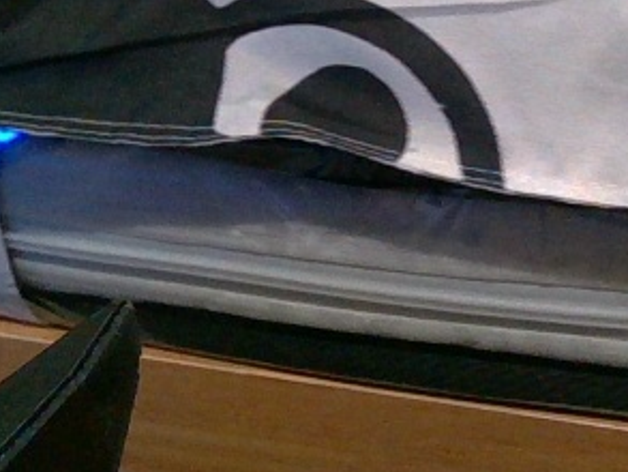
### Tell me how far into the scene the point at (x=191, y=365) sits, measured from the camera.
Roughly 26.7 cm.

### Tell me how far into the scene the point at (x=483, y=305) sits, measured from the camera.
Roughly 22.3 cm.

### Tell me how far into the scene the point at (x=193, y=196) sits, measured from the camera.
Roughly 23.3 cm.

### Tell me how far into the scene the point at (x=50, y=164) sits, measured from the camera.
Roughly 24.4 cm.

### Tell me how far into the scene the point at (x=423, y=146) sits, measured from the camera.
Roughly 18.6 cm.

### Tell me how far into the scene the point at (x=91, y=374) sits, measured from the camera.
Roughly 9.3 cm.

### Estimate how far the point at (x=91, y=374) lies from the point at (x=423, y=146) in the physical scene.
Roughly 10.9 cm.

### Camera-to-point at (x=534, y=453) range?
Roughly 24.4 cm.

